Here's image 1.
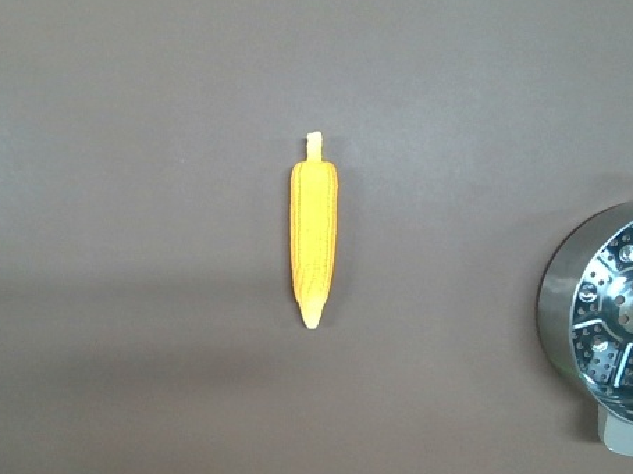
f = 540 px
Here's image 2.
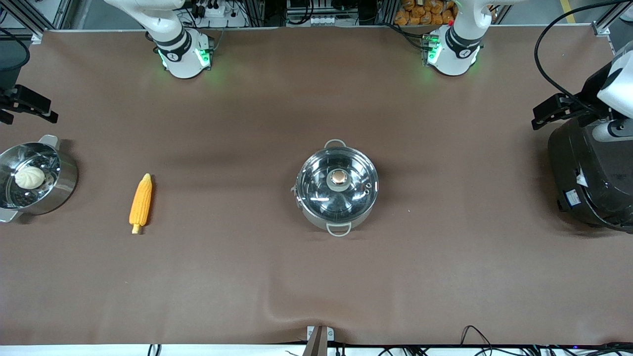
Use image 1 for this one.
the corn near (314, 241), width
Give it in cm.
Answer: 5.0 centimetres.
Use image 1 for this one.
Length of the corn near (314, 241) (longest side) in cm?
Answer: 20.8 centimetres.
